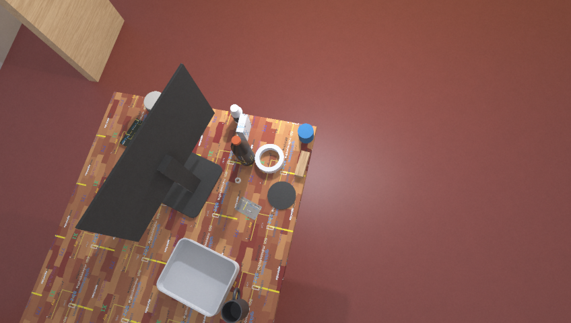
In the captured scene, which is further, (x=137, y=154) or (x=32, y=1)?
(x=32, y=1)

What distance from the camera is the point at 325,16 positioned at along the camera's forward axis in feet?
8.552

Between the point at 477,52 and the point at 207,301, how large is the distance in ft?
7.418

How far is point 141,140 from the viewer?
97.6cm

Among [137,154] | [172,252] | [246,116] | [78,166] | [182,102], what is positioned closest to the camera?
[137,154]

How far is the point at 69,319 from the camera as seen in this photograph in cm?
126.1

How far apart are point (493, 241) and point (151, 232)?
1799mm

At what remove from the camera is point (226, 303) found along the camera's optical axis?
113.3 centimetres

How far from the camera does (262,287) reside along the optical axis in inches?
48.43

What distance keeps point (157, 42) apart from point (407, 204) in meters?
2.077

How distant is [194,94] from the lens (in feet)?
3.695

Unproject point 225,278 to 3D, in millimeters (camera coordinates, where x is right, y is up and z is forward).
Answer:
(-204, -402, 1248)

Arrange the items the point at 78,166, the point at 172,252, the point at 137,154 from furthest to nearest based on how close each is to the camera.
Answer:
the point at 78,166
the point at 172,252
the point at 137,154

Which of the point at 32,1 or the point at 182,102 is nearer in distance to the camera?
the point at 182,102

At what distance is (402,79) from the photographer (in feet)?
7.847

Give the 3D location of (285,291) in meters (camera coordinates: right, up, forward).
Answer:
(0.002, -0.734, 2.053)

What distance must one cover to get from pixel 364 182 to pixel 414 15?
49.81 inches

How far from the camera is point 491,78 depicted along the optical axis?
2.331 meters

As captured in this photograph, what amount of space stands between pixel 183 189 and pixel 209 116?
29.9cm

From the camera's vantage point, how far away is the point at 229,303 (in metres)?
1.174

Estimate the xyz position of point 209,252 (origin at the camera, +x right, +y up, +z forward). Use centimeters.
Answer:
(-26.6, -31.9, 128.2)

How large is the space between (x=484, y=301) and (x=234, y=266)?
4.786ft

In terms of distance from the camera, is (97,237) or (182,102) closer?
(182,102)
